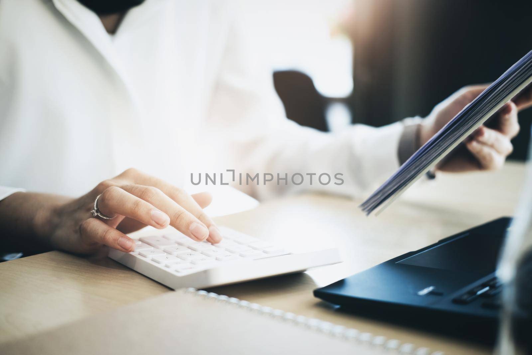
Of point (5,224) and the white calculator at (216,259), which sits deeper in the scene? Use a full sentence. Of the two, point (5,224) and the white calculator at (216,259), the farther is point (5,224).
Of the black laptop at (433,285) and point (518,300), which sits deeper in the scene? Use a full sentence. Of the two, the black laptop at (433,285) and point (518,300), the farther is the black laptop at (433,285).
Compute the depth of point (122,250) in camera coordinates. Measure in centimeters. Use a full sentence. Point (122,250) has a depth from the camera of 56.5 centimeters.
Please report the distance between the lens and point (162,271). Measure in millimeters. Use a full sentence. The estimated depth of point (162,271) from the camera is 512 millimeters.
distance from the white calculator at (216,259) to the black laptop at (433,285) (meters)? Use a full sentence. Going straight from the white calculator at (216,259) to the black laptop at (433,285) covers 0.168 meters.
